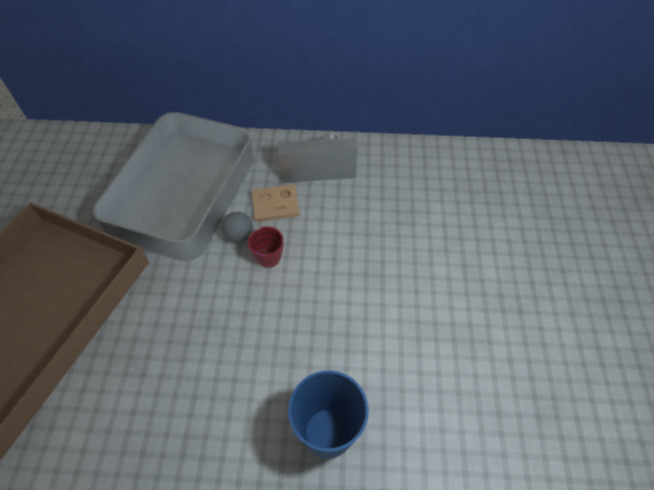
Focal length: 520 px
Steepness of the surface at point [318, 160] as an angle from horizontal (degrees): 90 deg
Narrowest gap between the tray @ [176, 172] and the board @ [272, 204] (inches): 0.9 inches
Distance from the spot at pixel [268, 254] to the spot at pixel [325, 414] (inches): 8.9 inches
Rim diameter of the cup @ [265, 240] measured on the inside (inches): 1.8 inches
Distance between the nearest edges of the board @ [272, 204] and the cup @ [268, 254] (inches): 1.9 inches
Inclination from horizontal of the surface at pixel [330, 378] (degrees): 81 deg
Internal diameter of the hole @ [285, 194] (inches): 0.7 inches
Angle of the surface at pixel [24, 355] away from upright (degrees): 90 deg
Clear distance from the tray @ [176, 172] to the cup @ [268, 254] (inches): 2.8 inches
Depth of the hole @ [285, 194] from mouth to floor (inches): 0.3 inches
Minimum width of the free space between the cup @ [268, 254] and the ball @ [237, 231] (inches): 0.6 inches
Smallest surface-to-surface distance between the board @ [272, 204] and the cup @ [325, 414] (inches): 11.7 inches
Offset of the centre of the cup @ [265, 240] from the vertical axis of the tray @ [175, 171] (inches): 7.6 inches
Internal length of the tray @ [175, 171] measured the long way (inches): 9.1 inches
